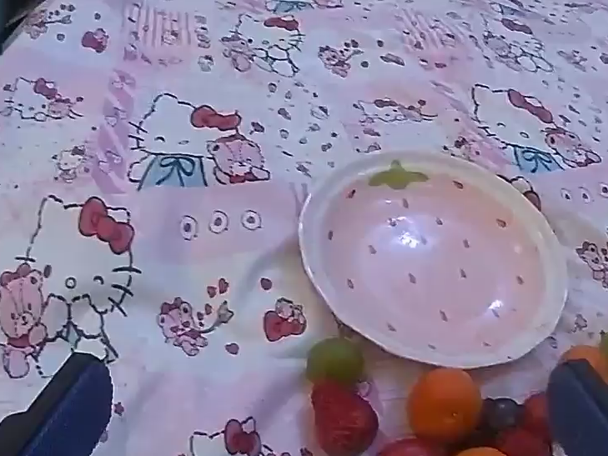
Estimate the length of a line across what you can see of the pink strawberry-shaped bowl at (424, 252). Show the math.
Real size ≈ 19.7 cm
Opposite edges: (309, 197), (556, 320)
Size in pixels = sqrt((556 - 309)^2 + (320 - 197)^2) = 276 px
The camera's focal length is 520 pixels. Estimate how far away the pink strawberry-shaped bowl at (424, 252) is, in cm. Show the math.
Depth = focal length * real size / size in pixels = 520 * 19.7 / 276 = 37.1 cm
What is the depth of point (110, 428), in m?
0.231
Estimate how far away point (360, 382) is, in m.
0.295
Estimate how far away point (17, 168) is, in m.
0.334
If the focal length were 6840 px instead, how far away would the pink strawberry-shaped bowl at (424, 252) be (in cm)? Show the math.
Depth = focal length * real size / size in pixels = 6840 * 19.7 / 276 = 488.2 cm
